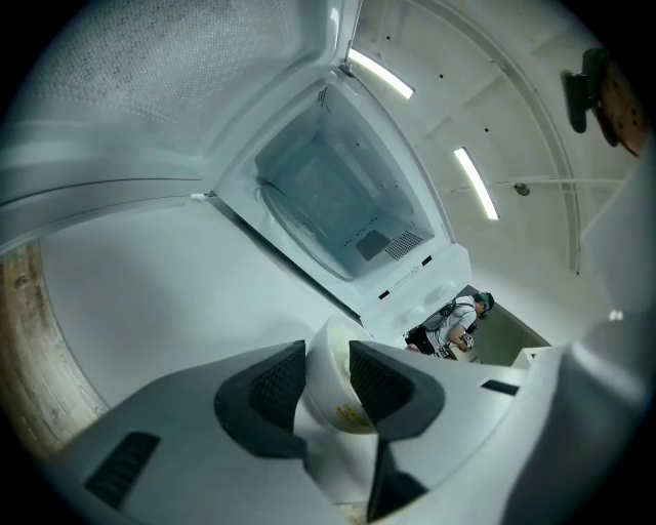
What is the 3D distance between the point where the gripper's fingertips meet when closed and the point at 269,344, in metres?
0.07

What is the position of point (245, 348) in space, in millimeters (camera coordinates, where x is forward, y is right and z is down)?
(109, -65, 68)

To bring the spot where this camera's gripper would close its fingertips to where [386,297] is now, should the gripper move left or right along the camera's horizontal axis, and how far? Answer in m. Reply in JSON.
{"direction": "right", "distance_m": 0.109}

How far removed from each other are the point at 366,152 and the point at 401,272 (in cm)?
24.4

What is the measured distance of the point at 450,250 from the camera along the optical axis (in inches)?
9.39

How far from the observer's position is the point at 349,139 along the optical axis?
0.862 ft

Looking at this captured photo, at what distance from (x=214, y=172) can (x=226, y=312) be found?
150 mm

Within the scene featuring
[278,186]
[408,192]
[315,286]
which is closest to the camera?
[408,192]

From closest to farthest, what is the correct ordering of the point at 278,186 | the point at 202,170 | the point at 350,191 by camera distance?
the point at 202,170
the point at 278,186
the point at 350,191

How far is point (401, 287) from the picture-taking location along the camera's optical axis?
27.1cm

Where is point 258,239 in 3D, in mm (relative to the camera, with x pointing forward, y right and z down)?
(229, -105, -40)

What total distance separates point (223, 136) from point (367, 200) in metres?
0.40

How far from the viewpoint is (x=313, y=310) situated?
0.736ft

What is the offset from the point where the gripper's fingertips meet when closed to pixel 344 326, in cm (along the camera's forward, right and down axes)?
(3.1, 1.0, 0.6)

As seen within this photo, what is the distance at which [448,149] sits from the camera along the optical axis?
224.5cm

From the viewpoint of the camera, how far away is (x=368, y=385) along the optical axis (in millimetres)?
82

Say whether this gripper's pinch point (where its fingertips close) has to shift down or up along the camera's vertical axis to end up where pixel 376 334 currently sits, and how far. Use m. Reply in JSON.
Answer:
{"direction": "down", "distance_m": 0.087}

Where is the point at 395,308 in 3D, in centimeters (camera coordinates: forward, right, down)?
(26.5, 12.7, 8.0)

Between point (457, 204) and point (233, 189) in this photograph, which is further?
point (457, 204)

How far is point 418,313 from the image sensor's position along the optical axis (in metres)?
0.26

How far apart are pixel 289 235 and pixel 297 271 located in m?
0.09

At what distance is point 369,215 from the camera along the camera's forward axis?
459 millimetres

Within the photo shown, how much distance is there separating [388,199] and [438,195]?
0.16 meters

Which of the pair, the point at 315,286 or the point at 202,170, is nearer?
the point at 202,170

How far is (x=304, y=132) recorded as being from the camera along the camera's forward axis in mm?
273

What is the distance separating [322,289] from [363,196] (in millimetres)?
310

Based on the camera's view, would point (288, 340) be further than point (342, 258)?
No
